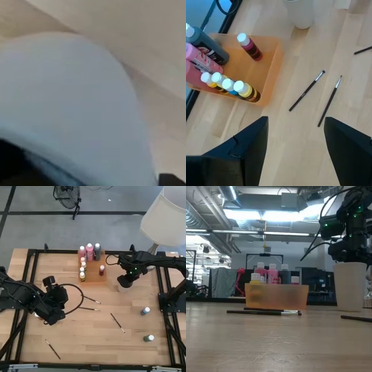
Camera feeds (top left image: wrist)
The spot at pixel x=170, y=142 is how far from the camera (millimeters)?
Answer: About 183 millimeters.
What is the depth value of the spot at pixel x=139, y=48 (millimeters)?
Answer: About 171 millimeters.
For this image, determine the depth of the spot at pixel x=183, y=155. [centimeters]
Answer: Around 18.4 centimeters.
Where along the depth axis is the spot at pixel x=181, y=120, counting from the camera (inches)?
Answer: Somewhere near 7.0 inches.
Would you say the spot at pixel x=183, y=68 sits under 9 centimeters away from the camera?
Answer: No
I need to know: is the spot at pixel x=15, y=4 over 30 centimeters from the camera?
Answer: No
